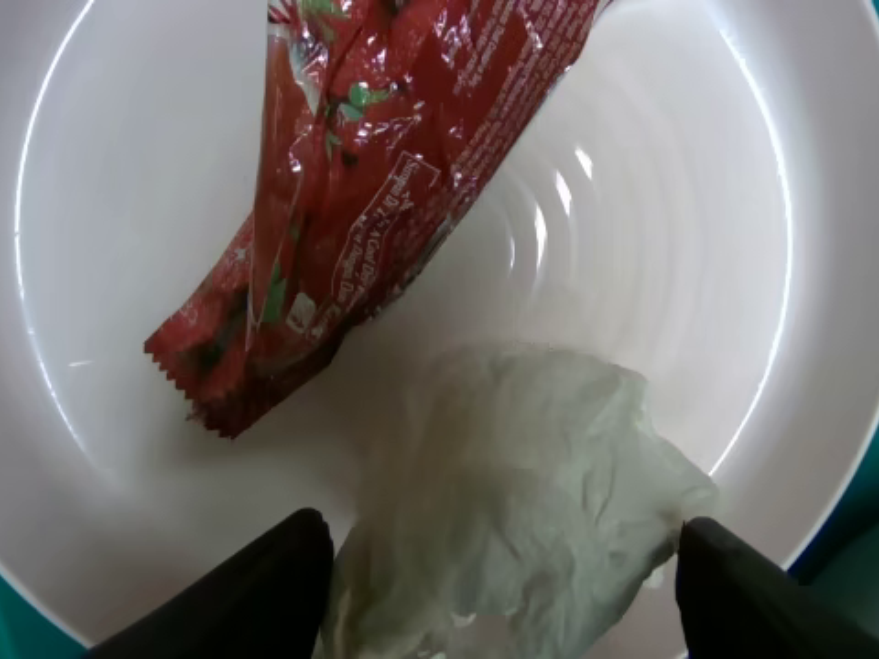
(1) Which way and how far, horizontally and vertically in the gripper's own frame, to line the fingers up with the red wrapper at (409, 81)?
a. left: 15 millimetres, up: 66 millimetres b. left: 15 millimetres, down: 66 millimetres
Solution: a
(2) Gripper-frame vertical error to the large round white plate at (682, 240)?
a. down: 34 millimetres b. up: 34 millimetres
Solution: b
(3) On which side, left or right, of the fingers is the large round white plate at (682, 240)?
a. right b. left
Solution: a
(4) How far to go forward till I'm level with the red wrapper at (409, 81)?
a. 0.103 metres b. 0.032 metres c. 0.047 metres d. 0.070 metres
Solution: b
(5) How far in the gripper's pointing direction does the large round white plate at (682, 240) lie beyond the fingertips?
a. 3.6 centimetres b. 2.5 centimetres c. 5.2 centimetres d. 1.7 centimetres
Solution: c
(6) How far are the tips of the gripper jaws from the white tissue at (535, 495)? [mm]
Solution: 16 millimetres
